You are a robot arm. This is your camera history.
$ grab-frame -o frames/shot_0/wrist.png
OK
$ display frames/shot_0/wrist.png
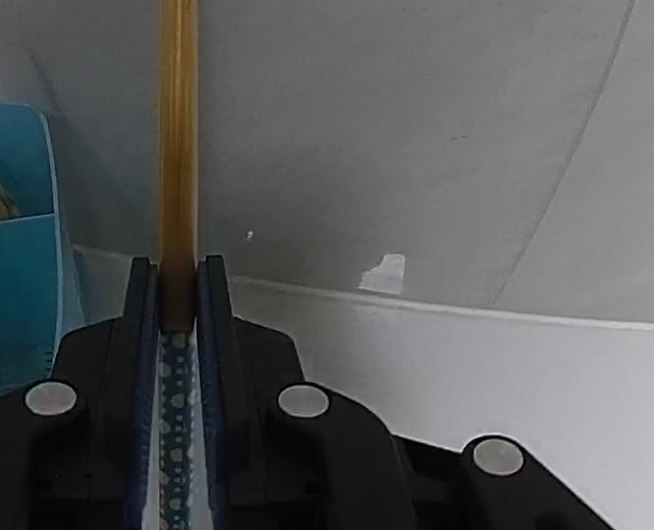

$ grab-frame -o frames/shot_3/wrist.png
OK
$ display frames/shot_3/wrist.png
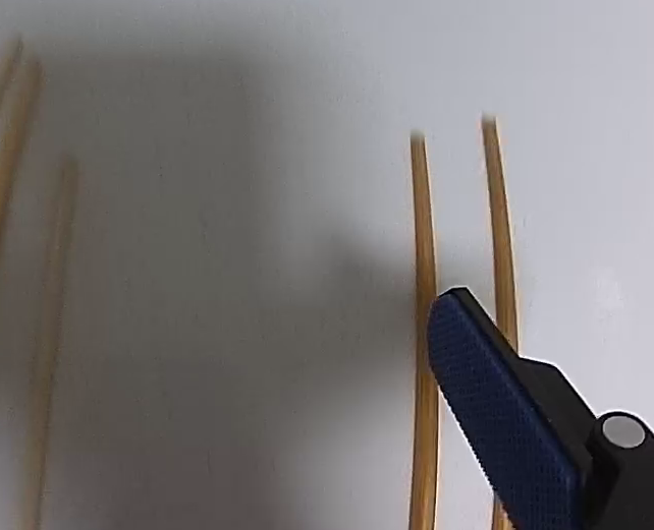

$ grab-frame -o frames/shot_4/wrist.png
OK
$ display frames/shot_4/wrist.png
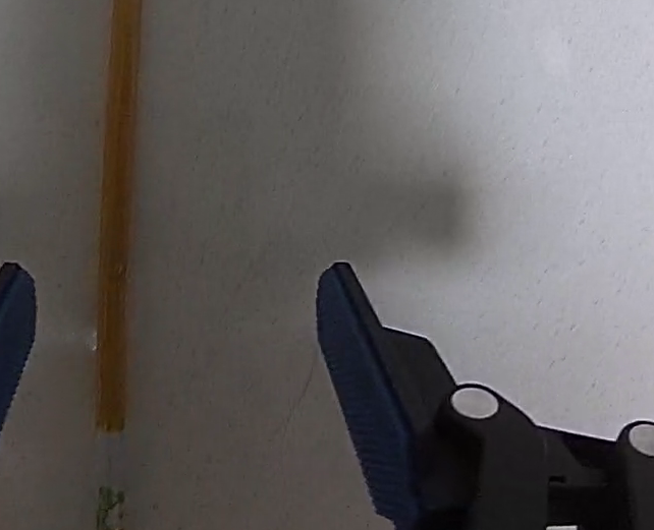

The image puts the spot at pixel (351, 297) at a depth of 106 mm.
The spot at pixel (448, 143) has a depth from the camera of 143 mm.
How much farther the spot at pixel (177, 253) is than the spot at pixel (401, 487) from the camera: 50 mm.
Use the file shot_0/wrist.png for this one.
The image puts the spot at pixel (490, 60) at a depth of 225 mm.
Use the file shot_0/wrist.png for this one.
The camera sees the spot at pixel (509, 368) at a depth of 346 mm.
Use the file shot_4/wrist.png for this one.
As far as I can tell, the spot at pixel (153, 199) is 126 mm from the camera.
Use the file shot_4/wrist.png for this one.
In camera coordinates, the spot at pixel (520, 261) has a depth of 153 mm.
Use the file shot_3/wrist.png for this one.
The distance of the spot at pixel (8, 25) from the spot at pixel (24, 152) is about 48 mm.
